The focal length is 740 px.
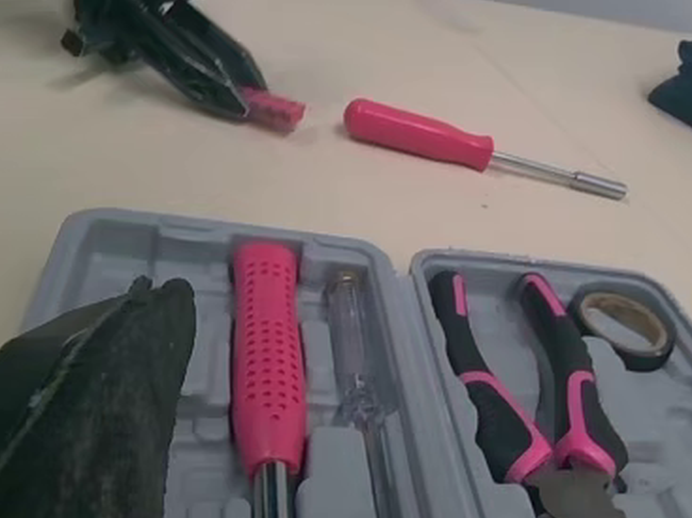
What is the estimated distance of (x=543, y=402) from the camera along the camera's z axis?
0.256 metres

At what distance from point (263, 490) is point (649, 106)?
520 mm

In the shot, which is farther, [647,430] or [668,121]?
[668,121]

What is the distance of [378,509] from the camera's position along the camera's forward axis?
0.203 meters

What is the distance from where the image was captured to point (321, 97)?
0.458 meters

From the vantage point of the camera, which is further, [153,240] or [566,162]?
[566,162]

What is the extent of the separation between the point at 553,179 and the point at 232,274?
0.234 m

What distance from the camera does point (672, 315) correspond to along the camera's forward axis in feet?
0.988

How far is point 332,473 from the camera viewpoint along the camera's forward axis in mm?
206

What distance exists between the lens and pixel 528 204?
1.332 ft

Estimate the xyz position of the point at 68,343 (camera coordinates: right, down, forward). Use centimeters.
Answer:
(-2.6, 0.8, 7.3)

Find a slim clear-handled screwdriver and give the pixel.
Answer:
(359, 336)

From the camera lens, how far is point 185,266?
277 millimetres

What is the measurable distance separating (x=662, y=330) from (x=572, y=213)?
12.8cm

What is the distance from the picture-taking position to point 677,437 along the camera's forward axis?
10.00 inches

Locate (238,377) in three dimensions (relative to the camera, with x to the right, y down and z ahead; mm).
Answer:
(-33, 37, 236)

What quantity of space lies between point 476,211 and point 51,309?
22.4 centimetres

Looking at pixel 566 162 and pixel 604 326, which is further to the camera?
pixel 566 162
